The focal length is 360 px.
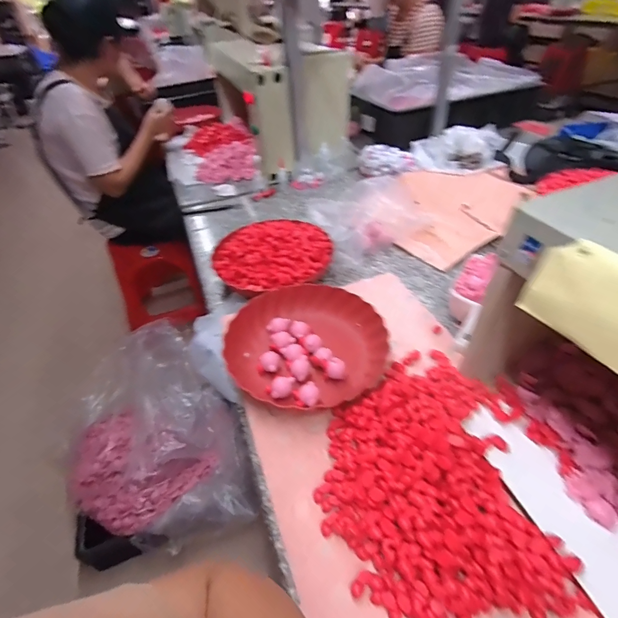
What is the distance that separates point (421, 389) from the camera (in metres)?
0.473

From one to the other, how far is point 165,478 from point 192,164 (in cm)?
96.4

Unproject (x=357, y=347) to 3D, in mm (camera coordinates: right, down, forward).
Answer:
(76, 60, 567)

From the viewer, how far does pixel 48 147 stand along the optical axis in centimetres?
92.5

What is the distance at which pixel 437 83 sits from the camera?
1.103 meters

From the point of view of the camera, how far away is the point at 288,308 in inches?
24.80

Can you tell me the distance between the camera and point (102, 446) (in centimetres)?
109.5

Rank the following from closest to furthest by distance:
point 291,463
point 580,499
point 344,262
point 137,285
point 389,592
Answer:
point 389,592 → point 580,499 → point 291,463 → point 344,262 → point 137,285

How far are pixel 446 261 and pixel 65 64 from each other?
1166mm

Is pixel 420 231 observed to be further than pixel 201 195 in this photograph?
No

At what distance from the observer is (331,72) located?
40.28 inches

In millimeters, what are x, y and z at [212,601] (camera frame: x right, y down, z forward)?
(-70, 212, 263)

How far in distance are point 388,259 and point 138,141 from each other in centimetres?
87.6

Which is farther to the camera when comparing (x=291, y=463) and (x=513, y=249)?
(x=291, y=463)

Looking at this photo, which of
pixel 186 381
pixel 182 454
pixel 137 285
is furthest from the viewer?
pixel 137 285

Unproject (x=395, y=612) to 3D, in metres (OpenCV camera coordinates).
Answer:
(0.081, 0.284, 0.338)

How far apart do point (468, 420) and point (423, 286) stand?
29.4 centimetres

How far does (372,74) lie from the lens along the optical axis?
1.250m

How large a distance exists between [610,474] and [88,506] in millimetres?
1142

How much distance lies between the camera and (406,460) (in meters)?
0.404

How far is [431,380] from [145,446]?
2.774 feet

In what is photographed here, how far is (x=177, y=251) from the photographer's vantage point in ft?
4.785

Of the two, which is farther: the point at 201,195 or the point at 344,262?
the point at 201,195
